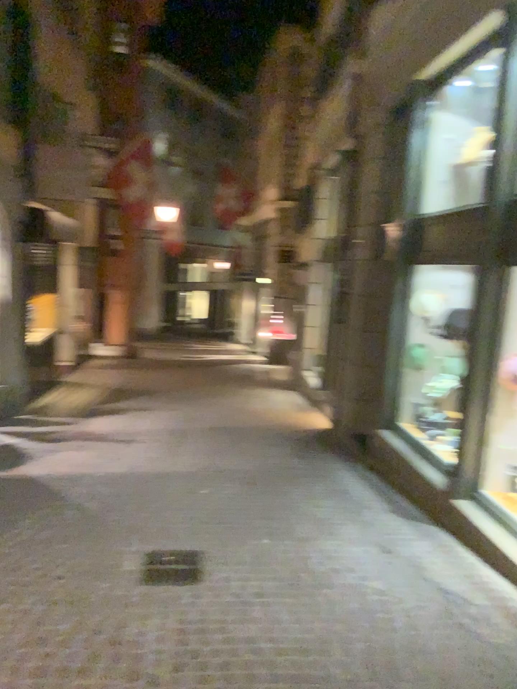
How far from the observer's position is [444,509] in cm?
458

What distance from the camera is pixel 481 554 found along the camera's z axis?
13.1 ft

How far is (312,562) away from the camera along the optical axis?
12.7ft

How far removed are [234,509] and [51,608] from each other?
1.94 metres

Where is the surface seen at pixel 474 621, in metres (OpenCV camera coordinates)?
(1.21, 1.59, 3.18)

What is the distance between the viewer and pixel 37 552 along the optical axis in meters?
3.79

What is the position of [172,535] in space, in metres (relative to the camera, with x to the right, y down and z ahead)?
(-0.62, 1.46, 4.20)

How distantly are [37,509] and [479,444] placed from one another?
11.7 ft

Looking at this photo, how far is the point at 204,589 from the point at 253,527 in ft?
3.45

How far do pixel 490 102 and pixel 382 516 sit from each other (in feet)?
11.2

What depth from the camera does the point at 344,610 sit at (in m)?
3.24

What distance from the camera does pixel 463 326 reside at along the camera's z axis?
4.66 metres

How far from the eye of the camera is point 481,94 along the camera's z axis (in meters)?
4.57

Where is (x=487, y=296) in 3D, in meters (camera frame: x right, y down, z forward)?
(1.76, -0.31, 4.38)

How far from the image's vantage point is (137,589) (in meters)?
3.39

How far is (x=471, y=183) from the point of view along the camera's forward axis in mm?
4531
